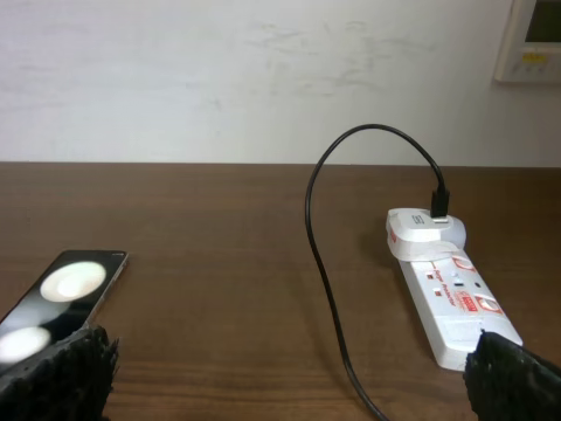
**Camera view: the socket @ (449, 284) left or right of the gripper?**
Right

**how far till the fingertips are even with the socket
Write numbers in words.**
Twenty-one centimetres

